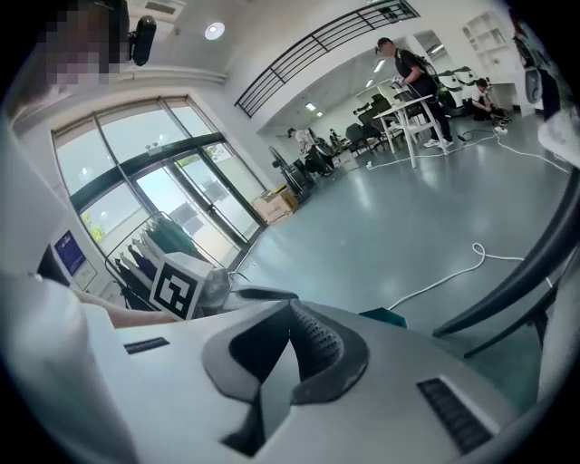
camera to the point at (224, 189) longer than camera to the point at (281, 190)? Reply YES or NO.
NO
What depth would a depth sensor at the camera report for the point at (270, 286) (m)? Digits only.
1.37
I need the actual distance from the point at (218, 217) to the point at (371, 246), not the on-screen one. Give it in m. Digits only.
2.45
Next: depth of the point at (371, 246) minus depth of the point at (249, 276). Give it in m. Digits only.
-0.87
